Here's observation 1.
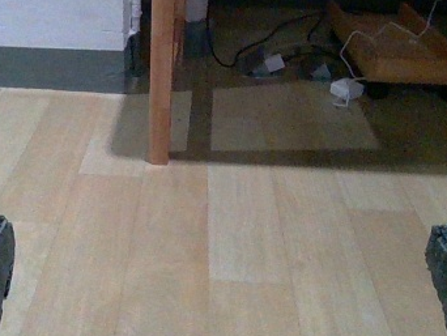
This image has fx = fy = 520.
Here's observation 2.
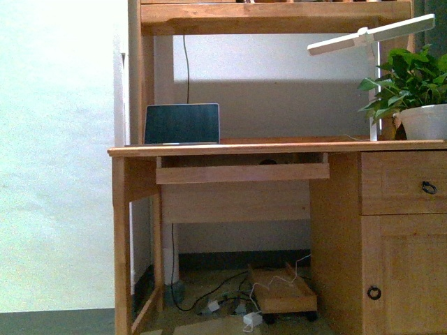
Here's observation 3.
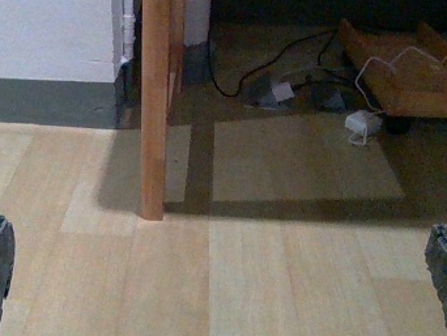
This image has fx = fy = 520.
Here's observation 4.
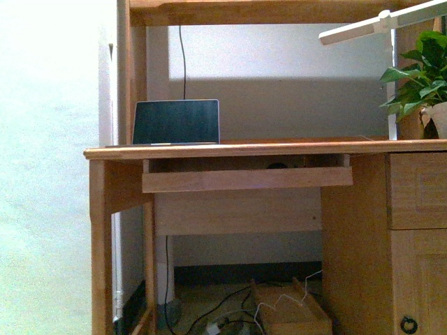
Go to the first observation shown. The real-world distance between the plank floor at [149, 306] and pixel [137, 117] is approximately 20.5 in.
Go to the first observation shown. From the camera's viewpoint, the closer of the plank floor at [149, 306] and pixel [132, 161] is the plank floor at [149, 306].
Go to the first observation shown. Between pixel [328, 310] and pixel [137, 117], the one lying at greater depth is pixel [137, 117].
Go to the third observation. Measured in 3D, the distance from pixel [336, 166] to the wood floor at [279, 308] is 15.3 in.
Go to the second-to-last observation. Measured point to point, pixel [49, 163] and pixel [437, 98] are 32.4 in apart.
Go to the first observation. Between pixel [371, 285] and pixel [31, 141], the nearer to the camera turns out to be pixel [371, 285].
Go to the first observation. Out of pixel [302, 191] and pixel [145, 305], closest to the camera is pixel [145, 305].
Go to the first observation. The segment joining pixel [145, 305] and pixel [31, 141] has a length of 19.1 in.
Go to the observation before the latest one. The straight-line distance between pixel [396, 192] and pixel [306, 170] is 6.6 in.
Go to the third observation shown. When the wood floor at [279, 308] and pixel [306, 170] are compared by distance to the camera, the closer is the wood floor at [279, 308].
